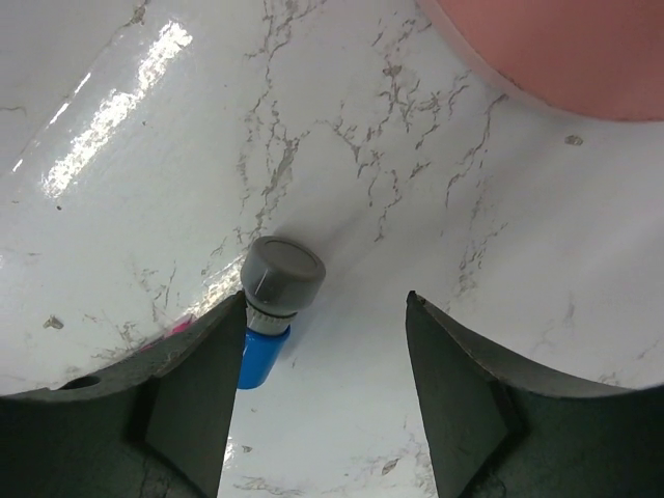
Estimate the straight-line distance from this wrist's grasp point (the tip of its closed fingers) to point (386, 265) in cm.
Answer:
4.8

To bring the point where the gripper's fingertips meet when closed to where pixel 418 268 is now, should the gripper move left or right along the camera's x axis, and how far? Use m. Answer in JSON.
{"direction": "right", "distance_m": 0.042}

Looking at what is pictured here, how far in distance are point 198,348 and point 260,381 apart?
9.0 centimetres

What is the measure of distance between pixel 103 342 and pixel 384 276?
0.141m

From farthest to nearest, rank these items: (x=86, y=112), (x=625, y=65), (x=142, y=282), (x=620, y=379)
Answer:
(x=620, y=379) → (x=142, y=282) → (x=86, y=112) → (x=625, y=65)

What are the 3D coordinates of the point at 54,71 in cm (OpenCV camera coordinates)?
(-10.6, -6.9, 15.5)

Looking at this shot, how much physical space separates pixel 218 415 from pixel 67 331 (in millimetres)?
128

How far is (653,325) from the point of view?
0.199m

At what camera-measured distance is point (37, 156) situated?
0.166m

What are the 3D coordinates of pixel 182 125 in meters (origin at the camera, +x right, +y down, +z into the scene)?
(-0.060, -0.050, 0.162)

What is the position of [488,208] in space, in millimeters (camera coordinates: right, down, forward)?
(69, -18, 177)

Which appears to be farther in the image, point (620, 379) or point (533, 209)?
point (620, 379)

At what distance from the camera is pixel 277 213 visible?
176 millimetres

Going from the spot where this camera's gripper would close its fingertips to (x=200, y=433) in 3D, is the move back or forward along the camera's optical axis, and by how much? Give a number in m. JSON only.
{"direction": "back", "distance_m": 0.052}

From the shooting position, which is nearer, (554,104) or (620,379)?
(554,104)

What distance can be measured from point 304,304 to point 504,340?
107 millimetres

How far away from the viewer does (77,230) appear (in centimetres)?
17.8

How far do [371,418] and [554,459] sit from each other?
0.565ft

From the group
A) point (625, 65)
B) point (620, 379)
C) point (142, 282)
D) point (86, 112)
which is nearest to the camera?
point (625, 65)

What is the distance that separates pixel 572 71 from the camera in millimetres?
135

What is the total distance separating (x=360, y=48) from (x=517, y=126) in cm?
7.1

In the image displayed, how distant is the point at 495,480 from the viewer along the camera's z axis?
73 mm

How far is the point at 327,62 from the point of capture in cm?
15.5

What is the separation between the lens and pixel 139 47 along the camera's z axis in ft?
0.499

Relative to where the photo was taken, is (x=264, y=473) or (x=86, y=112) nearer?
(x=86, y=112)

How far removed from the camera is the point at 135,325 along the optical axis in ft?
0.638

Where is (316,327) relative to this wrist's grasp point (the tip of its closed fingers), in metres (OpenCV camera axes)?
(-0.004, 0.017, 0.048)
